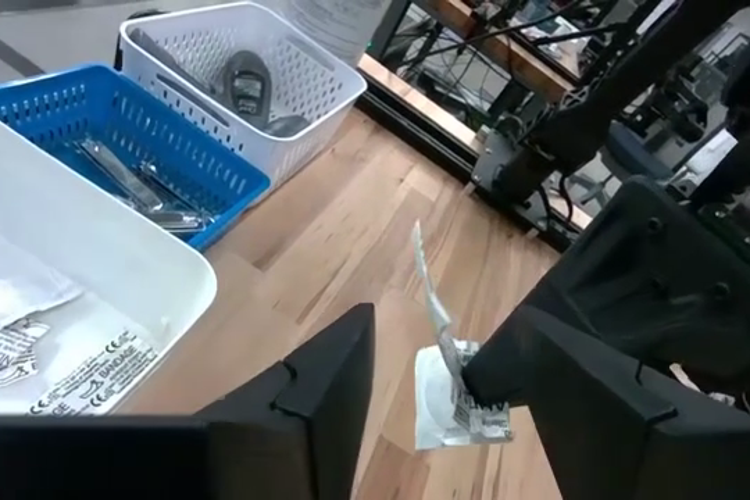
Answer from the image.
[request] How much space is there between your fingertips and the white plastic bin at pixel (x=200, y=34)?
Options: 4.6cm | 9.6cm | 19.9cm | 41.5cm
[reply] 41.5cm
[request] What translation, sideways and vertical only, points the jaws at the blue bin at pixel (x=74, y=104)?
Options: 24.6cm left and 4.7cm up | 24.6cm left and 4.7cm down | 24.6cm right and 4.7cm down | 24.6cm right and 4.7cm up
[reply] 24.6cm left and 4.7cm up
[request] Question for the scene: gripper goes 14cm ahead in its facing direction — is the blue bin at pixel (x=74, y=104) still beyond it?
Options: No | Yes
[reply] Yes
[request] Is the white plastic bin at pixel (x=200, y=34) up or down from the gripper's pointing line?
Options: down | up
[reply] up
